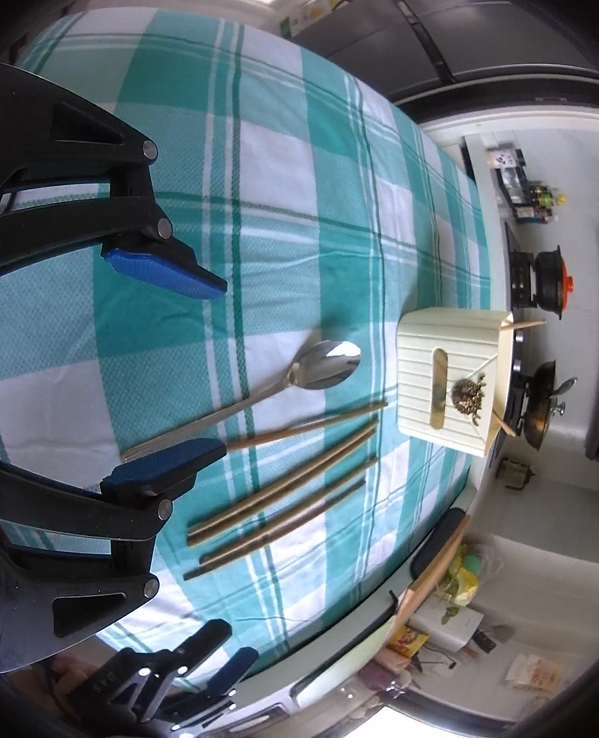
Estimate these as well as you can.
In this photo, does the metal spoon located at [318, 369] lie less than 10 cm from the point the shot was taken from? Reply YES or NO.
NO
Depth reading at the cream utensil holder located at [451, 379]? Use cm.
27.6 cm
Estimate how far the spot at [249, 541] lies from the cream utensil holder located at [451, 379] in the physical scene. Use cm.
26.1 cm
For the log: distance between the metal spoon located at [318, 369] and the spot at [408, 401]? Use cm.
16.4 cm
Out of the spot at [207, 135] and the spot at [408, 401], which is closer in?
the spot at [207, 135]
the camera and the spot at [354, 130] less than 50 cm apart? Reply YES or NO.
YES
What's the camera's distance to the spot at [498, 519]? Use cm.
75.4 cm
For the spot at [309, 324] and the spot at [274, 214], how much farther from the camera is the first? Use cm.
3.7 cm
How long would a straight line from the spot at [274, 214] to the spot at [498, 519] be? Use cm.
119.3 cm
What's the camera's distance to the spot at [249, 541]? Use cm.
21.9 cm
